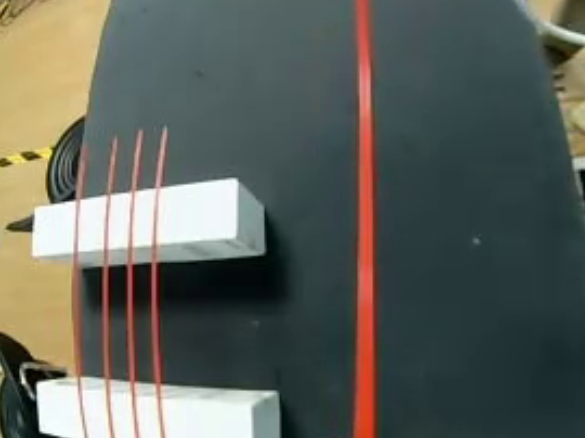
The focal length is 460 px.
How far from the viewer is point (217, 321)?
552mm

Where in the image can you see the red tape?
(360, 194)

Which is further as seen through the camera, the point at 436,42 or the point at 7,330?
the point at 7,330

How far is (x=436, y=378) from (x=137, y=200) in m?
0.392

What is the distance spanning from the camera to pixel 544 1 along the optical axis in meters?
1.380

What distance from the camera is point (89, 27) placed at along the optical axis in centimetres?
180.4

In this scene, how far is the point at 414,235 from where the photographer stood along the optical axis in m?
0.527

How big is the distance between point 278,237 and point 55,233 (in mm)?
279

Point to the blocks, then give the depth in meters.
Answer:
(148, 224), 0.480 meters

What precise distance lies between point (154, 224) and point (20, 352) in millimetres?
653

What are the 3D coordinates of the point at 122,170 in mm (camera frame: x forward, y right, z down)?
(634, -248, -72)

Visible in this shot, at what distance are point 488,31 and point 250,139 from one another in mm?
368

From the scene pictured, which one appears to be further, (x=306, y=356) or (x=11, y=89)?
(x=11, y=89)

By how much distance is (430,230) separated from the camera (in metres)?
0.525

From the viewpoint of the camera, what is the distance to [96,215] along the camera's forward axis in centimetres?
49.7

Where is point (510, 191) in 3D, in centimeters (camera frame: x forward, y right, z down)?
(51.5, 26.4, -3.6)

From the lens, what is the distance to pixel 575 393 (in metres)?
0.442

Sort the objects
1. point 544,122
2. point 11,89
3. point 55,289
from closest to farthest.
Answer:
point 544,122
point 55,289
point 11,89

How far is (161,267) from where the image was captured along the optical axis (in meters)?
0.584
